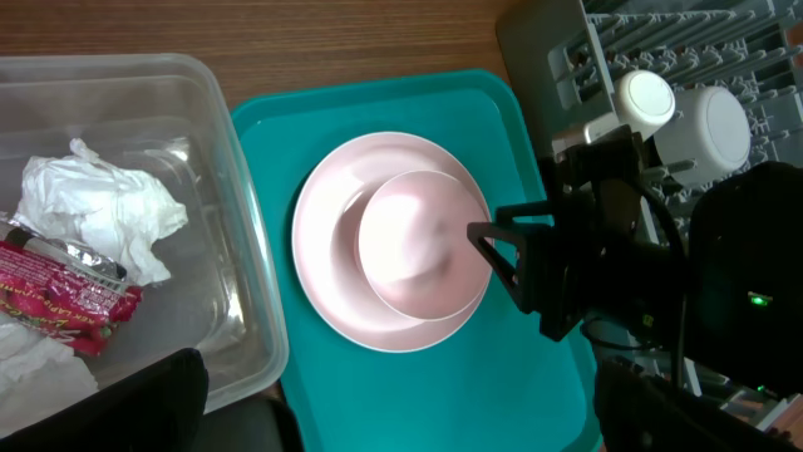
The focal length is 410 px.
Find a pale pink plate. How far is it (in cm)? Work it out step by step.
Location: (424, 268)
Endpoints: (417, 171), (430, 319)
Span in the image = sqrt((430 - 417)^2 + (319 - 171)^2) = 149 px
Actual span: about 12.7 cm
Depth = focal length * actual span / span in the image = 410 * 12.7 / 149 = 34.9 cm
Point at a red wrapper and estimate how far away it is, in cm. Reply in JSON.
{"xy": [70, 303], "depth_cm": 23.1}
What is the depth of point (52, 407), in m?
0.243
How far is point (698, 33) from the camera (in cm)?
47.5
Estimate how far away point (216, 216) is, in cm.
30.4
